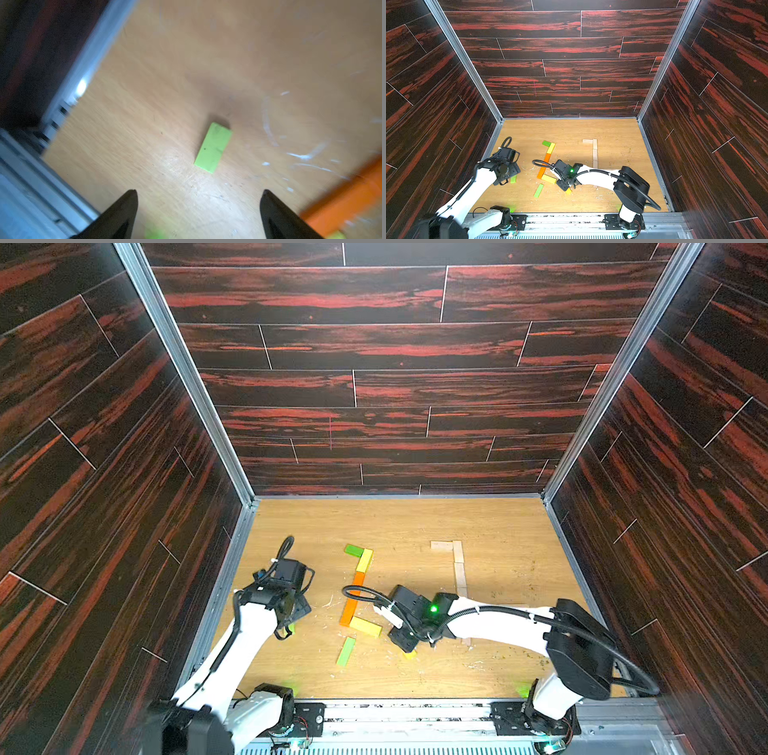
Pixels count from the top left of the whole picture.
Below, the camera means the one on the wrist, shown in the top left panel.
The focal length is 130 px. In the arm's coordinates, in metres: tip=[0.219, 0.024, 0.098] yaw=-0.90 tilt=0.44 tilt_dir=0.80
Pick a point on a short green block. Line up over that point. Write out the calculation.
Short green block: at (213, 148)
Where the gripper would land: (199, 159)
Gap right in the image ≈ 0.020 m
Gap up in the image ≈ 0.014 m
Image right, in the arm's axes = (cos(yaw), sin(yaw)) = (cos(-0.90), sin(-0.90)) = (0.622, -0.783)
Image up, in the arm's axes = (-sin(yaw), cos(yaw)) = (0.783, 0.622)
Move = gap right · image right + gap up · image up = 0.020 · (0.622, -0.783) + 0.014 · (0.783, 0.622) = (0.023, -0.007) m
Target = tip + move = (0.219, 0.024) + (0.023, -0.007) = (0.242, 0.017) m
Distance to move = √(0.023² + (-0.007)²) = 0.024 m
Lined up before moving (within 0.02 m)? 0.024 ≥ 0.02, so no
